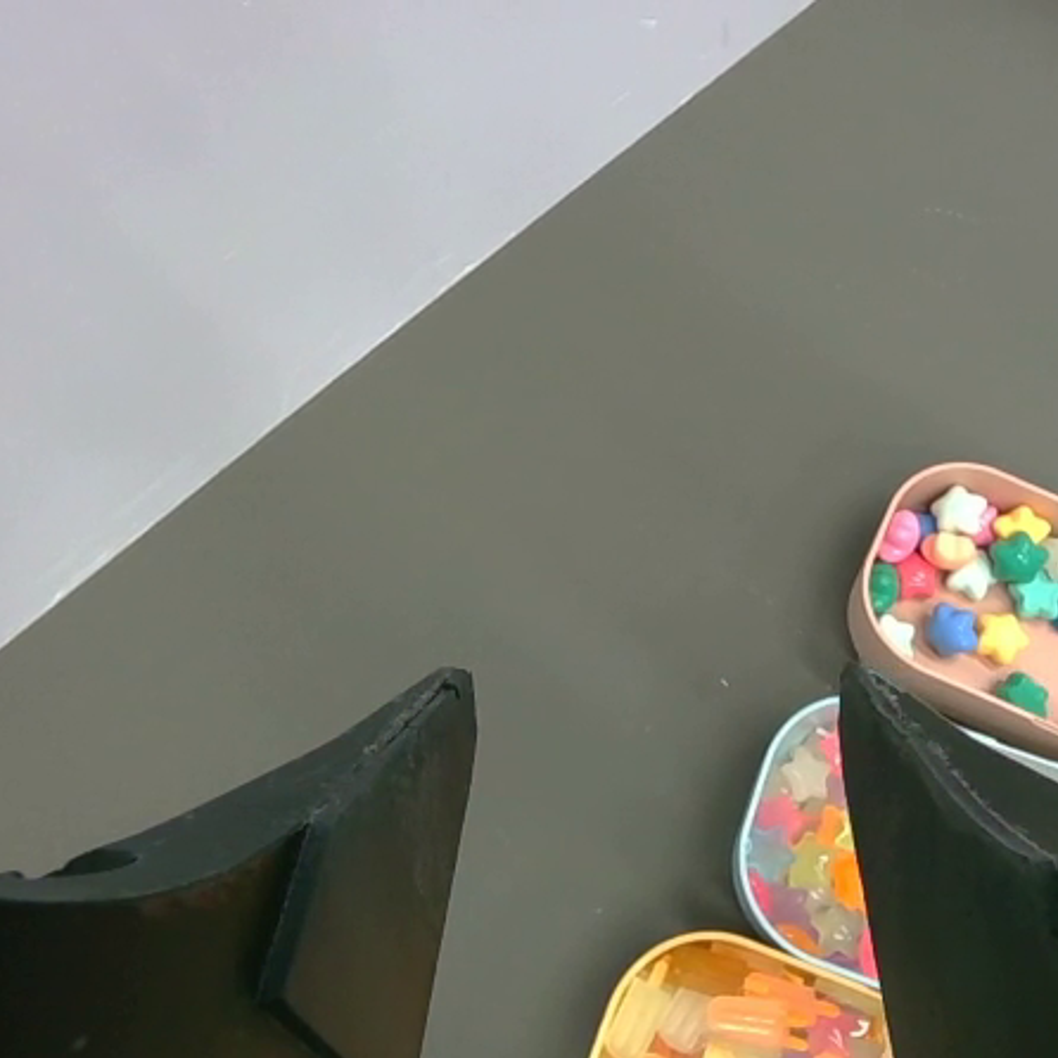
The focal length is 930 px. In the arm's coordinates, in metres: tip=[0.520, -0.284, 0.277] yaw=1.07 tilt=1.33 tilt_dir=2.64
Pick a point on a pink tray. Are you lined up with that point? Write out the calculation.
Pink tray: at (959, 686)
Where the gripper would land if it went straight down: (656, 891)
Gap right in the image ≈ 0.119 m
Gap up in the image ≈ 0.072 m
Image right, in the arm's axes = (cos(yaw), sin(yaw)) = (cos(1.07), sin(1.07)) = (0.480, 0.877)
Image up, in the arm's axes = (-sin(yaw), cos(yaw)) = (-0.877, 0.480)
Move = gap right * image right + gap up * image up = 0.119 * (0.480, 0.877) + 0.072 * (-0.877, 0.480) = (-0.006, 0.139) m
New position = tip + move = (0.520, -0.284) + (-0.006, 0.139) = (0.514, -0.145) m
Distance to move = sqrt((-0.006)^2 + 0.139^2) = 0.139 m
Lined up (within 0.02 m)? 0.139 >= 0.02, so no
